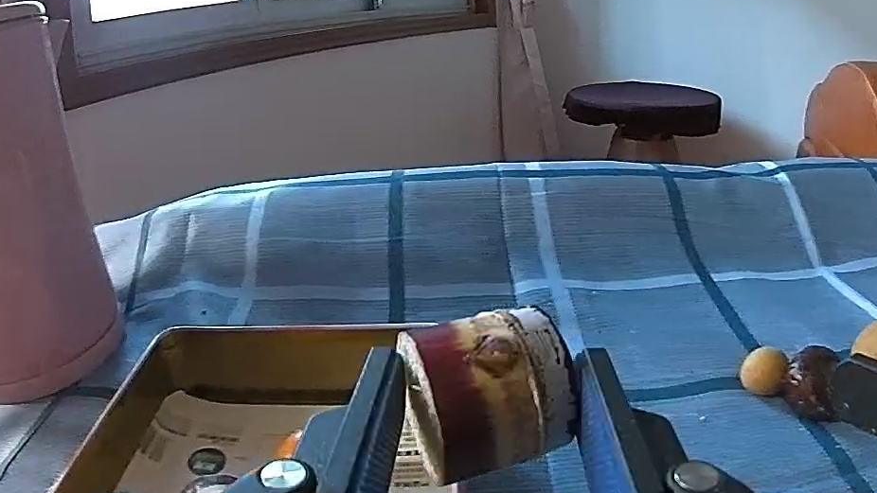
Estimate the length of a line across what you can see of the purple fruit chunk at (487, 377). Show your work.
Actual size ≈ 3.1 cm
Edge pixels: (472, 316), (509, 466)
Size in the image = √((509 - 472)² + (466 - 316)²) = 154 px
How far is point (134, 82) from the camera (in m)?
1.02
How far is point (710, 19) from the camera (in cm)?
233.5
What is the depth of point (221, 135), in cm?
126.0
